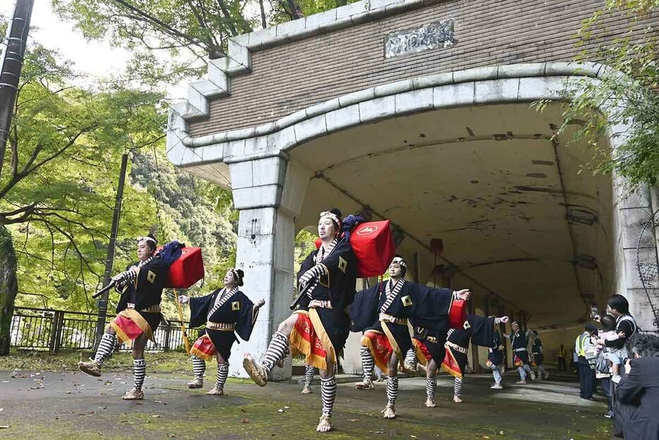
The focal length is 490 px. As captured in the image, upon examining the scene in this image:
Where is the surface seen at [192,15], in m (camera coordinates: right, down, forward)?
(-3.64, -5.43, 13.09)

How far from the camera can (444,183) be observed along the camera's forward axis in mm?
11555

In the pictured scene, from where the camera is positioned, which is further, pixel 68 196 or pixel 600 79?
pixel 68 196

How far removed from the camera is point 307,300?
4.66m

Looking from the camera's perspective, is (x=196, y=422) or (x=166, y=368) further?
(x=166, y=368)

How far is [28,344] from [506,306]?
21.6 meters

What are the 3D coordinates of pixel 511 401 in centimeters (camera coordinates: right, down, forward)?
(297, 295, 800)

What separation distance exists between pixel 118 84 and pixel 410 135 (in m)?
7.49

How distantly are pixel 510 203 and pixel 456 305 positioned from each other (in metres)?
6.58

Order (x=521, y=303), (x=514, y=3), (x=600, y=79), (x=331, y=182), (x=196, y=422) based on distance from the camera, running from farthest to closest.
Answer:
(x=521, y=303) → (x=331, y=182) → (x=514, y=3) → (x=600, y=79) → (x=196, y=422)

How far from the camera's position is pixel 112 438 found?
3.51 metres

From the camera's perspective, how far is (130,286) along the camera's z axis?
18.9ft

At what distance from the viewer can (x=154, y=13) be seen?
12828 millimetres

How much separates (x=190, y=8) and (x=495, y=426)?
484 inches

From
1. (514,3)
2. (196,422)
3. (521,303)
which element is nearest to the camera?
(196,422)

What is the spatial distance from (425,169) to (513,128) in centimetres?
241

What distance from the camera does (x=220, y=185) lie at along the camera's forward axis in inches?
468

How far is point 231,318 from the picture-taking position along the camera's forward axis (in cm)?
667

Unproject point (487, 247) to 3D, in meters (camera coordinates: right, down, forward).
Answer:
(5.23, 0.91, 16.30)

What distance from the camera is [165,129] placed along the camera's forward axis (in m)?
11.5

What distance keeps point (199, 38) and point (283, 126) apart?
17.3 feet

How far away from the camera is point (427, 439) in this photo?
4.22 m
